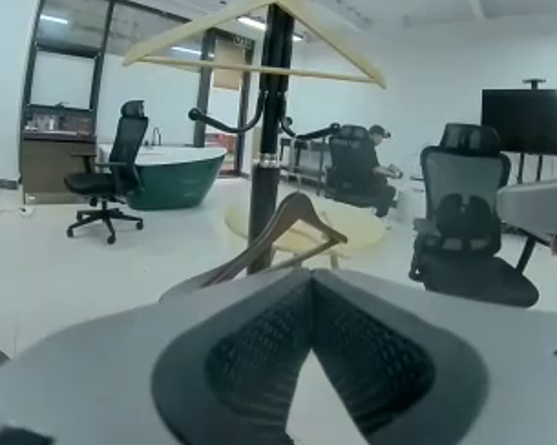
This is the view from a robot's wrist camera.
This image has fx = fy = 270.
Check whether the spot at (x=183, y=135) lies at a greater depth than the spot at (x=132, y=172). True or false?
true

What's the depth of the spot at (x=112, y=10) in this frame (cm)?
around 424 cm

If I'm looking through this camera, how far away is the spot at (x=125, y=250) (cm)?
around 329 cm

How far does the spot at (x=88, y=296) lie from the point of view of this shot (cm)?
around 243 cm

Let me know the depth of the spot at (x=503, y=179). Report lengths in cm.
around 170 cm

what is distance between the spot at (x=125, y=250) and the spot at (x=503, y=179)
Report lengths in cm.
around 387 cm

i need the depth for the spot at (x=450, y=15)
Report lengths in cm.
around 353 cm

